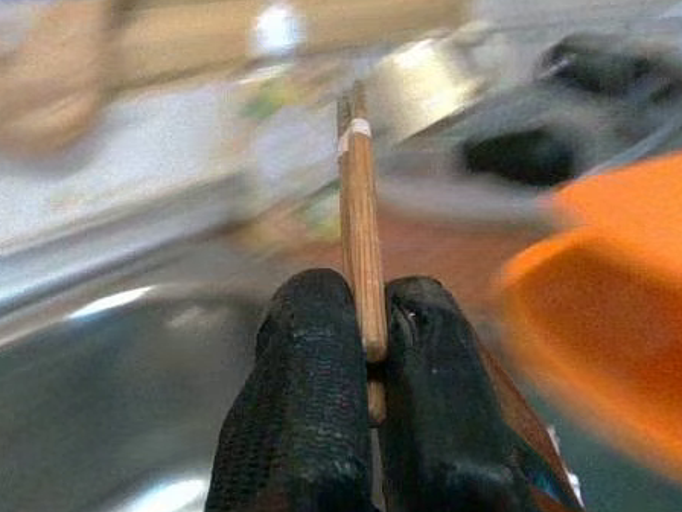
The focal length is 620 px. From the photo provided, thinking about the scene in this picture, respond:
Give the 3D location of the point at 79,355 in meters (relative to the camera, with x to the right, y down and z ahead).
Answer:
(-0.152, 0.058, 0.352)

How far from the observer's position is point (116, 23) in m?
0.45

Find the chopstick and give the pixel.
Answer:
[356, 218]

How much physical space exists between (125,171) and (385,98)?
0.22m

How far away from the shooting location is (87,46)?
40.2cm

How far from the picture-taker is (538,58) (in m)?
0.75

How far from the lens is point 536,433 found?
69 mm

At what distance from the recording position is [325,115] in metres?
0.40

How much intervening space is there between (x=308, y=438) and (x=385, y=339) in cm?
2.4

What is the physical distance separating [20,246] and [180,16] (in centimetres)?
22.0

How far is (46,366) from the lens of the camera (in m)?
0.34

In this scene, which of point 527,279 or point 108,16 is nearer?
point 527,279

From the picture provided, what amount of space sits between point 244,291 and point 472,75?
0.28 meters

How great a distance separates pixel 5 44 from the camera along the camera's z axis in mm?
363

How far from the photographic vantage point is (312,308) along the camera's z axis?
0.259 ft

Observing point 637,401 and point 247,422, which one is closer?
point 247,422

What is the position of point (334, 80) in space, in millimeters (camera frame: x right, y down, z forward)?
(-5, -115, 401)

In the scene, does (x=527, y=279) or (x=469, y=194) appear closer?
(x=527, y=279)
